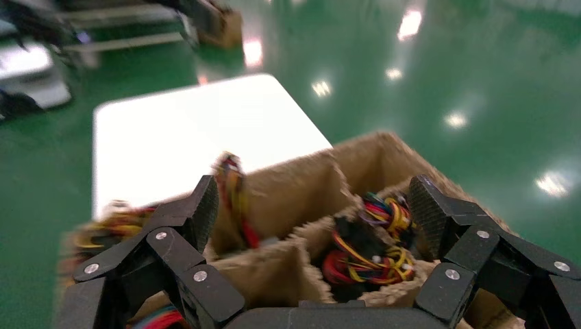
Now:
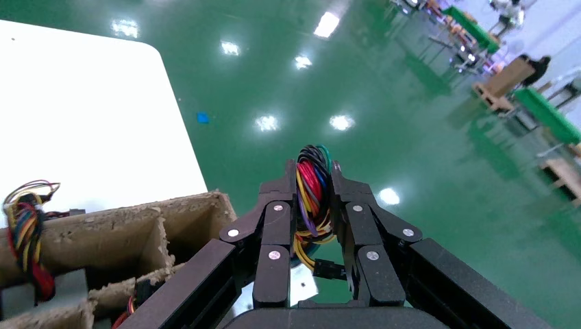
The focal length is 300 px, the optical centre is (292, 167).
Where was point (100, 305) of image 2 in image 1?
[308, 244]
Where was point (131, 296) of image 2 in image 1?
[334, 232]
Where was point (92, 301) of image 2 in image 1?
[300, 237]
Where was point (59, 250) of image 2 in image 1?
[259, 207]
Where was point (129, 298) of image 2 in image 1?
[334, 234]
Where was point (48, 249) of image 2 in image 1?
[252, 205]
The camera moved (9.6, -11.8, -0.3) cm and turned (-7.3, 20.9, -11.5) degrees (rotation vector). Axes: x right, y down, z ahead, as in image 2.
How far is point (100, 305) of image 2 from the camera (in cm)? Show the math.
In image 1: (308, 244)
Lens distortion: small
Corrected for the turn = (308, 244) rotated by (7.3, -20.9, 11.5) degrees = (184, 198)
Parallax in y = 198 − 305 = -107 px
Pixels from centre = 198 − 167 = 31 px
Depth = (focal length × move down − pixels from centre × move ahead) / parallax = (300 × (-11.8) − 31 × (-0.3)) / (-107) = (-3540 − (-9.3)) / (-107) = -3530.7 / (-107) = 33.0 cm
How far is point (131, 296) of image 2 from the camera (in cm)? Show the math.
In image 1: (334, 232)
Lens distortion: small
Corrected for the turn = (334, 232) rotated by (7.3, -20.9, 11.5) degrees = (214, 190)
Parallax in y = 190 − 296 = -106 px
Pixels from centre = 190 − 167 = 23 px
Depth = (focal length × move down − pixels from centre × move ahead) / parallax = (300 × (-11.8) − 23 × (-0.3)) / (-106) = (-3540 − (-6.9)) / (-106) = -3533.1 / (-106) = 33.3 cm
